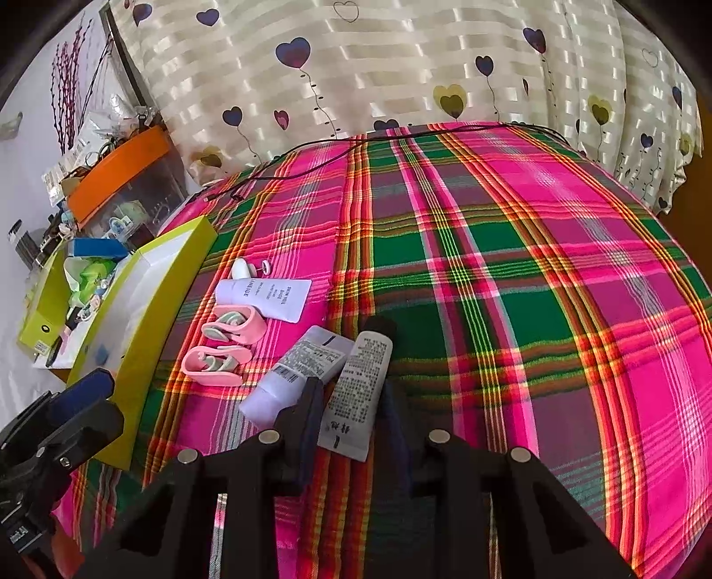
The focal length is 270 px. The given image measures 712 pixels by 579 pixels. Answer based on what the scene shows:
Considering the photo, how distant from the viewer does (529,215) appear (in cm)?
18.3

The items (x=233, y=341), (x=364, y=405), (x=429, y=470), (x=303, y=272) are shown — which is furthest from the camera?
(x=303, y=272)

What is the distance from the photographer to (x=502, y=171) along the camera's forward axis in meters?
0.24

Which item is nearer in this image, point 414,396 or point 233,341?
point 414,396

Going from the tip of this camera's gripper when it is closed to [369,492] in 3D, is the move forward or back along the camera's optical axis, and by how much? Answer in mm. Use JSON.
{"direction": "back", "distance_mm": 29}

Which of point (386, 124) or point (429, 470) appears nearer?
point (429, 470)

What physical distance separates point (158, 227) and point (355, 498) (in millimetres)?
619

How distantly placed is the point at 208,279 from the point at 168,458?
17.3cm

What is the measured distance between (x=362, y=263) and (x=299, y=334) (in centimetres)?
6.9

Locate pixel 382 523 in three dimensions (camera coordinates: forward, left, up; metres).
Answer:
(0.090, -0.012, -0.089)

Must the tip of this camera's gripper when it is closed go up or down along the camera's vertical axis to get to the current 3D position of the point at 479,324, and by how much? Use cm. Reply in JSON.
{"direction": "up", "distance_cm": 3.1}

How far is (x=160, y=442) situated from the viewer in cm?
14.0

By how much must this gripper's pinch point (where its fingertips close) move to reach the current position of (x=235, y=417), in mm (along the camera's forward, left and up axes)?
(11, 70, -24)

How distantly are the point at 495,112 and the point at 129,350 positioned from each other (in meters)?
0.67

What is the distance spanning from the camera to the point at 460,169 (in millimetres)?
259

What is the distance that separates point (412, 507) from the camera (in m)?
0.09

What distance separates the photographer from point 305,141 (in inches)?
18.60

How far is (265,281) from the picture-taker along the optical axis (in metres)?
0.19

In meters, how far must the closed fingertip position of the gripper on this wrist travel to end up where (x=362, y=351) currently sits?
0.02

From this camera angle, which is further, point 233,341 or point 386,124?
point 386,124

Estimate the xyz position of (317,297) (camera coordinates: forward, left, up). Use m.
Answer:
(0.184, 0.024, 0.010)

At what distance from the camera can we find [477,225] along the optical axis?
0.627ft

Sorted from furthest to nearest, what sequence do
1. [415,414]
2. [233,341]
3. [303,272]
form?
[303,272], [233,341], [415,414]

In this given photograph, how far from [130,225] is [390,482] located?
64.8 centimetres

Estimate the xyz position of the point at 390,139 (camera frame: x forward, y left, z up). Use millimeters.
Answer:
(382, -61, 285)

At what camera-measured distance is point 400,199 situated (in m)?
0.24

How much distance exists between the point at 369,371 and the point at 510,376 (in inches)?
2.77
